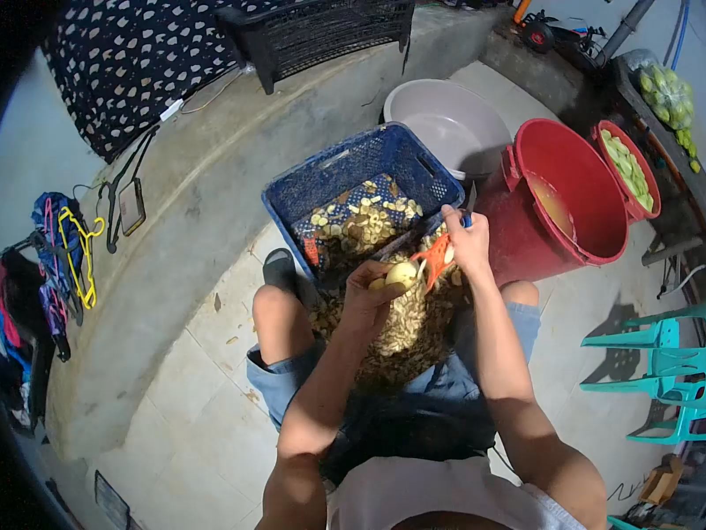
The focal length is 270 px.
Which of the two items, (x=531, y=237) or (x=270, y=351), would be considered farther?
(x=531, y=237)

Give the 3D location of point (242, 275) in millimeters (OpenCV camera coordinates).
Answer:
(-409, 39, 937)

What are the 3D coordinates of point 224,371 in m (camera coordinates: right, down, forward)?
(-0.481, 0.383, 0.857)

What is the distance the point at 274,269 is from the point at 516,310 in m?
0.76

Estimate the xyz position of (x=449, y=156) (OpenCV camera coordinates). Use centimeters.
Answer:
(43.9, -51.2, 113.6)

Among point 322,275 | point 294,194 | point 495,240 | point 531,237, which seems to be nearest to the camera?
point 531,237

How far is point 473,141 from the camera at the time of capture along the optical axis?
3.580 ft

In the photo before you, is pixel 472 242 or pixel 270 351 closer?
pixel 472 242

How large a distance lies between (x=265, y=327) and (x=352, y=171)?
0.68 metres

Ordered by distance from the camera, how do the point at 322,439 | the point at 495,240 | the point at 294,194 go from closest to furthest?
the point at 322,439 → the point at 495,240 → the point at 294,194

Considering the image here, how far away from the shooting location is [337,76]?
0.67m

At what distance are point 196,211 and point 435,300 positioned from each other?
2.598 feet

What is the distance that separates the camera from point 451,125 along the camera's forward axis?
1.09 metres

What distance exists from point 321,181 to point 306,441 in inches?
29.56

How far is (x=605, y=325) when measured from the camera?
3.028 feet

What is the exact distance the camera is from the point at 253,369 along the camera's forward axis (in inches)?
16.06

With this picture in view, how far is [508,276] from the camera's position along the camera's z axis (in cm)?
75.1

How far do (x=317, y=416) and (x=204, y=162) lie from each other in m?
0.59

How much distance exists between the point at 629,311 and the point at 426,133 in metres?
1.60

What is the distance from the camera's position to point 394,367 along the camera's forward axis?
0.81 meters

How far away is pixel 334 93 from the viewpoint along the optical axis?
0.73 meters

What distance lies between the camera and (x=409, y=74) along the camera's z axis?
94.7cm
